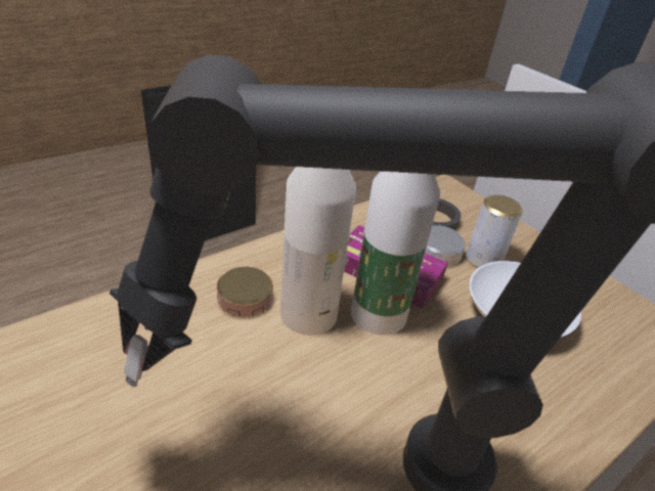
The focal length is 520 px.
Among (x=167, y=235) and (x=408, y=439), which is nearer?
(x=167, y=235)

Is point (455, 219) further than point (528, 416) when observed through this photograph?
Yes

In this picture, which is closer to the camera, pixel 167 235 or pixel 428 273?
pixel 167 235

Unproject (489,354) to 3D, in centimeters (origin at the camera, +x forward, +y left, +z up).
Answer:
(46.5, -14.6, -9.8)

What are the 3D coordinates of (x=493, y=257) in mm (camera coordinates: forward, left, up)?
(897, -289, -20)

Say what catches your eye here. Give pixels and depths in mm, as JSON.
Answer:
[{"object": "plug", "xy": [135, 359], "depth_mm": 475}, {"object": "can", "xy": [493, 230], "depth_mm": 866}, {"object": "bottle", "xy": [315, 247], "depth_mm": 658}]

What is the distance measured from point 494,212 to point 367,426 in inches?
16.23

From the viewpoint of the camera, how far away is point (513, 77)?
44.83 inches

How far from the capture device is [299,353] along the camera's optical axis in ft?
2.403

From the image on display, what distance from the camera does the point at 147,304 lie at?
17.10 inches

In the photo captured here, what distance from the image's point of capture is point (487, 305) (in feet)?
2.759

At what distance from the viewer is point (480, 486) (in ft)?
1.856

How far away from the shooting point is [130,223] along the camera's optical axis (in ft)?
7.640

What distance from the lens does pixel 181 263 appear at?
1.407ft

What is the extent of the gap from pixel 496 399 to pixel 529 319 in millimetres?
86

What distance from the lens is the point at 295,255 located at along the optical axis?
2.225 ft

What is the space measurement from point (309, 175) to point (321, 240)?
8.7 centimetres

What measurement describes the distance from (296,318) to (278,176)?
6.859 feet
